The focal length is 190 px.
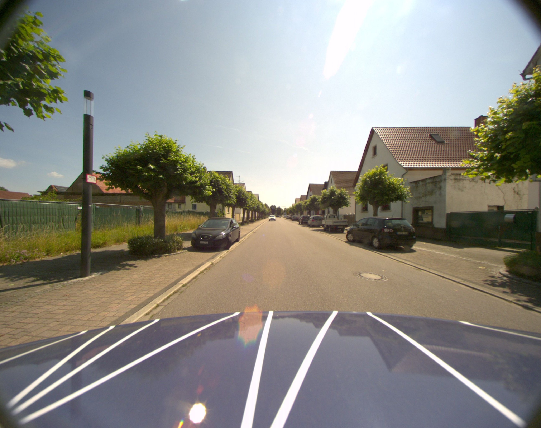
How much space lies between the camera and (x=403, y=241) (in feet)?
27.3

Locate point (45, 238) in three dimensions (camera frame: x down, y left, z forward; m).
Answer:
(0.77, 7.64, 6.43)

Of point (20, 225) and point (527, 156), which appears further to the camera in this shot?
point (20, 225)

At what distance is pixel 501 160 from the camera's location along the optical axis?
17.8 feet

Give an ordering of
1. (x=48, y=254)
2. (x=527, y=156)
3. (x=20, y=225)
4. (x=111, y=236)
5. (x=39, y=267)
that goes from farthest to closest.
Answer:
(x=111, y=236), (x=20, y=225), (x=48, y=254), (x=39, y=267), (x=527, y=156)

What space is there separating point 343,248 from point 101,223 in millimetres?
13179

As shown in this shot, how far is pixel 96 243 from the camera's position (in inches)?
320

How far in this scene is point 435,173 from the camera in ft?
47.6

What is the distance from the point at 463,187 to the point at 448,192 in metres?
0.93

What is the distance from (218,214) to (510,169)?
25749mm

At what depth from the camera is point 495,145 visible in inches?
218

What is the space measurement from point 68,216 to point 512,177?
54.7ft

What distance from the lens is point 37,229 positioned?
295 inches

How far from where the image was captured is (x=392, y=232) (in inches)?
332

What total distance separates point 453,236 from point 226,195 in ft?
46.3

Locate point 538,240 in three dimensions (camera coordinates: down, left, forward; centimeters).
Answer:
(91, -1024, 730)

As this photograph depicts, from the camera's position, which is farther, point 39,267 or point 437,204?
point 437,204

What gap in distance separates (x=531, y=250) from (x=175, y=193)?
1448 centimetres

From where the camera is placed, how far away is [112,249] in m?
8.69

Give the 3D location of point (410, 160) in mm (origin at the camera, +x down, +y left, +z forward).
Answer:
(-4479, -11173, 15276)

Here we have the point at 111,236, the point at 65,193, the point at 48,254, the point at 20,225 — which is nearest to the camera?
the point at 48,254

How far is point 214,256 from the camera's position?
7866 millimetres

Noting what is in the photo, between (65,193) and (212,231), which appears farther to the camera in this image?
(65,193)
